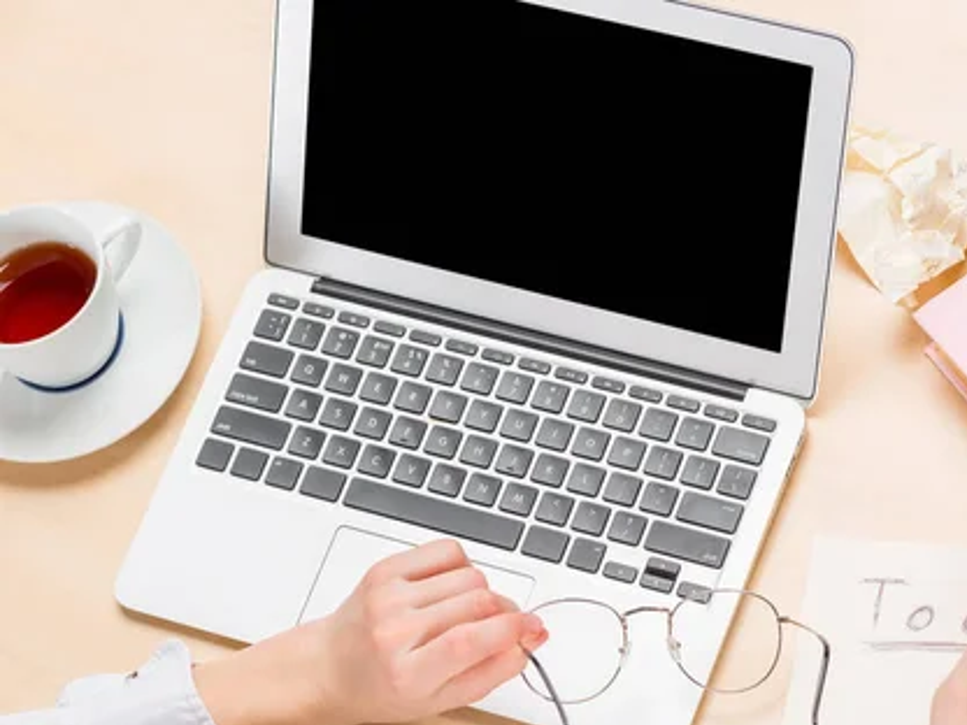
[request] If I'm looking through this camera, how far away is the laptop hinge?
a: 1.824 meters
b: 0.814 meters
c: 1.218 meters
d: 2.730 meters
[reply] c: 1.218 meters
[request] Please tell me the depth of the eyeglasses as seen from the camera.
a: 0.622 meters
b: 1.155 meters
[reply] b: 1.155 meters
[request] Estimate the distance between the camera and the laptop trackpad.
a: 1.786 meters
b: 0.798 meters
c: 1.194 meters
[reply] c: 1.194 meters
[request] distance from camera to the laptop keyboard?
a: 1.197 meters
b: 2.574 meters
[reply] a: 1.197 meters
